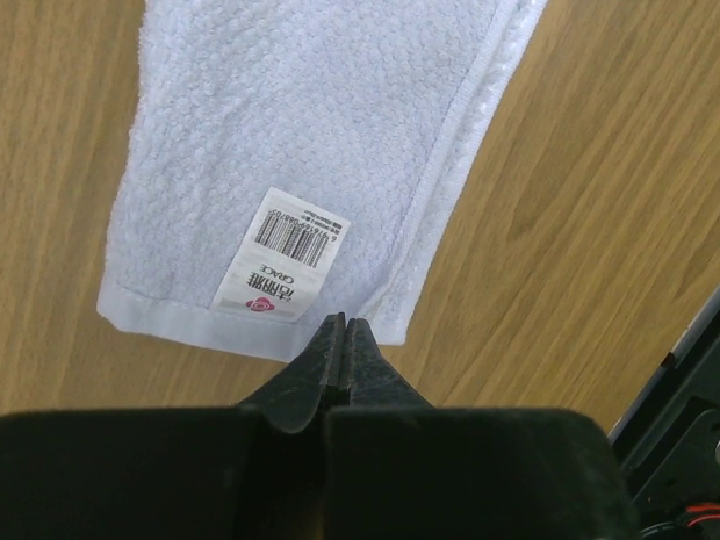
Depth-wise, which is further back, the point at <662, 415> or the point at <570, 196>? Answer in a sentence.
Answer: Looking at the point at <662, 415> and the point at <570, 196>, the one further back is the point at <662, 415>.
